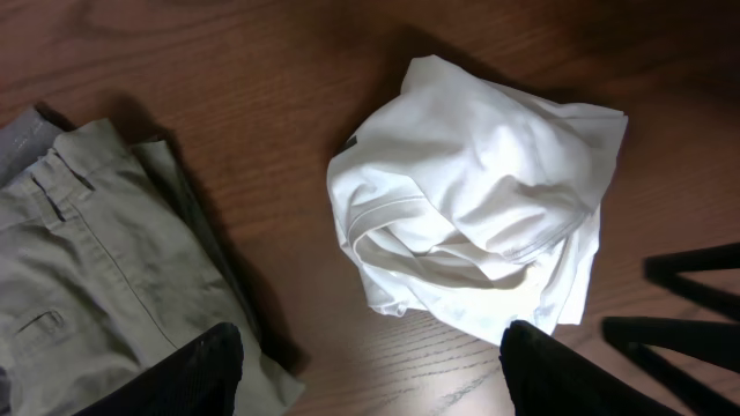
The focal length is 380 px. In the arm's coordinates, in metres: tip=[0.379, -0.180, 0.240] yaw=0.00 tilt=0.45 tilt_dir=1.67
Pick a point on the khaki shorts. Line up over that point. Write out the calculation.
Khaki shorts: pixel (117, 290)
Spot straight below the gripper: (381, 250)
Offset right in the image ≈ -0.195 m
Offset up in the image ≈ -0.032 m
Image right, in the arm's axes = (cos(yaw), sin(yaw)) = (cos(0.00), sin(0.00)) = (1.000, 0.000)
Image up, in the arm's axes = (-sin(yaw), cos(yaw)) = (0.000, 1.000)
Move = offset right × image right + offset up × image up = -0.195 × (1.000, 0.000) + (-0.032) × (0.000, 1.000) = (-0.195, -0.032) m
New position = tip + move = (0.379, -0.180) + (-0.195, -0.032) = (0.184, -0.212) m
Distance to move = √((-0.195)² + (-0.032)²) = 0.198 m
Lined up before moving (within 0.02 m)? 0.198 ≥ 0.02, so no
